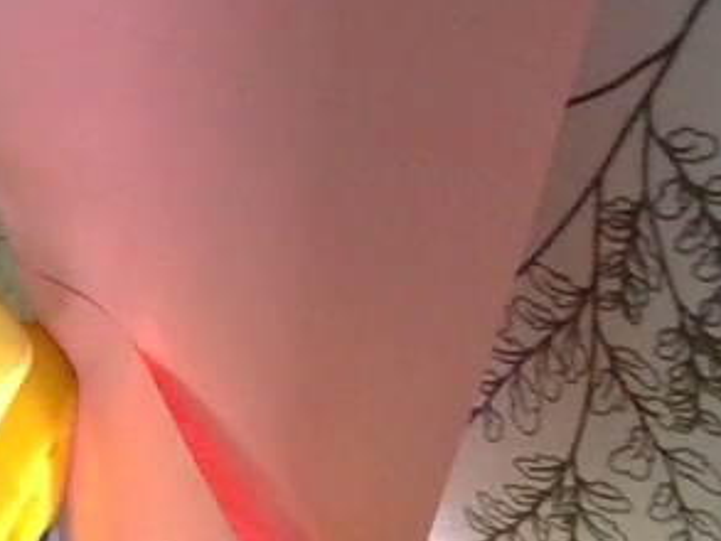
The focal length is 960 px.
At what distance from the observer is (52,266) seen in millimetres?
134

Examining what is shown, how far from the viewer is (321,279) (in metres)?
0.09

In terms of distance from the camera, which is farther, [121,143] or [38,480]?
[38,480]

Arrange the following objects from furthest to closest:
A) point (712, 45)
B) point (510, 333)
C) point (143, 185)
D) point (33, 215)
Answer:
point (33, 215) > point (143, 185) > point (510, 333) > point (712, 45)

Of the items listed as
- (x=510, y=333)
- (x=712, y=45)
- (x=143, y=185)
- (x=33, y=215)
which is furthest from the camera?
(x=33, y=215)

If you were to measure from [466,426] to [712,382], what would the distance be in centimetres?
2.4

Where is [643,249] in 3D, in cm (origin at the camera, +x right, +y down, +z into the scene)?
(2.1, -0.2, 7.4)

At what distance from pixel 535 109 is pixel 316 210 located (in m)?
0.03

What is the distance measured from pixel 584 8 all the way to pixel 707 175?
14 mm

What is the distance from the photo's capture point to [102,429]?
138 millimetres

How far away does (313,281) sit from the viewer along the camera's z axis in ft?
0.31

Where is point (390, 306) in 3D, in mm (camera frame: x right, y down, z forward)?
(2, 3, 89)

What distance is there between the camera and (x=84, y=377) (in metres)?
0.14

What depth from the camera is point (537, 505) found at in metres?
0.09

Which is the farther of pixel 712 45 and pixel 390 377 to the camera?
pixel 390 377

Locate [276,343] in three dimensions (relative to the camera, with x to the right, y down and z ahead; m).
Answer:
(-0.009, 0.008, 0.100)

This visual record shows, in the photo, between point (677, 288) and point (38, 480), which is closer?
point (677, 288)

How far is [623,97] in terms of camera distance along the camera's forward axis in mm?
71

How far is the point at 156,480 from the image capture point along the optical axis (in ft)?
0.41

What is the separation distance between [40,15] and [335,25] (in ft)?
0.16

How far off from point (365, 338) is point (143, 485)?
0.05 meters

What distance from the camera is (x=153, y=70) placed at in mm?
101
